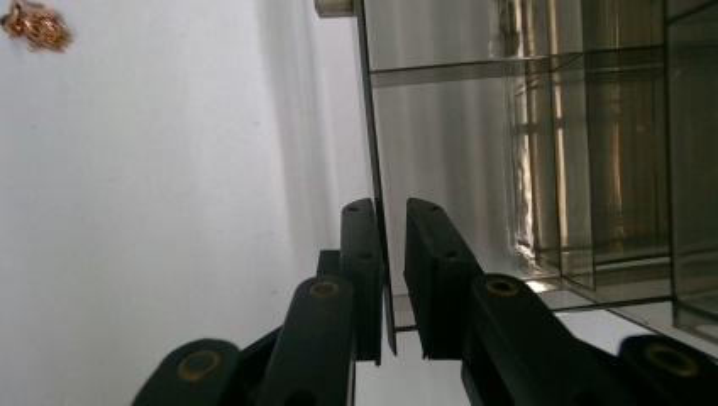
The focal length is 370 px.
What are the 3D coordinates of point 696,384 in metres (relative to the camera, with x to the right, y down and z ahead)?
(0.047, 0.025, 0.051)

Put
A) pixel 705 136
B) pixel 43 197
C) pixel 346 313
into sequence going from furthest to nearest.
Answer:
1. pixel 43 197
2. pixel 705 136
3. pixel 346 313

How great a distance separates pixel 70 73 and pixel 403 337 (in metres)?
0.174

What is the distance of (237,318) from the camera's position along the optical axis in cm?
15.6

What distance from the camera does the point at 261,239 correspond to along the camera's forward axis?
0.155 meters

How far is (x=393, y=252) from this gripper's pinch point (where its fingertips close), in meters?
0.051

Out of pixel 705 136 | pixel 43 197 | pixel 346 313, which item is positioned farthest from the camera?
pixel 43 197

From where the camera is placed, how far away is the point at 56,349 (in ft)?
0.492

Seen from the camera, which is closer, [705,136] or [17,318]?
[705,136]

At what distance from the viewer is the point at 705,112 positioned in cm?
8.6

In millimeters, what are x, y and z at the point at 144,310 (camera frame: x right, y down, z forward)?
(-89, 44, 152)

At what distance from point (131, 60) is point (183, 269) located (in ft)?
0.282

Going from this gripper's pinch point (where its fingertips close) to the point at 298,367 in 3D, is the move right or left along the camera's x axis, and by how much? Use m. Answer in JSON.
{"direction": "left", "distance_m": 0.017}

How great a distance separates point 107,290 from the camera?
0.492ft

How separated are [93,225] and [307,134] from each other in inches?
3.68

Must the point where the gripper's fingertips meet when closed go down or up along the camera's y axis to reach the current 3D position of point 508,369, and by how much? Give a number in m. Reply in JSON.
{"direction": "down", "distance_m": 0.017}

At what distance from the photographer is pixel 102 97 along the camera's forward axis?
143mm

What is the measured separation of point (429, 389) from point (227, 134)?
14.3cm

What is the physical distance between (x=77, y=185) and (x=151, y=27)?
6.9 centimetres

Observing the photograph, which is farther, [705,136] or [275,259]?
[275,259]

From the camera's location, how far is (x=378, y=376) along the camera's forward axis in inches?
6.47

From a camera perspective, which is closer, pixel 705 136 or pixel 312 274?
pixel 705 136

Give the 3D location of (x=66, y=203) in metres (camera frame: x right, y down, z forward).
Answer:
(-0.116, 0.000, 0.145)

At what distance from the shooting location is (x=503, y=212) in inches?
6.50

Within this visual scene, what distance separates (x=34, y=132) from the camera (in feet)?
0.465

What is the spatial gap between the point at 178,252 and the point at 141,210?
2.3 centimetres

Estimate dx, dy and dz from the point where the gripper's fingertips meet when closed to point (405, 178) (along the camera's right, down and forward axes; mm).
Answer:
(12, -19, 47)
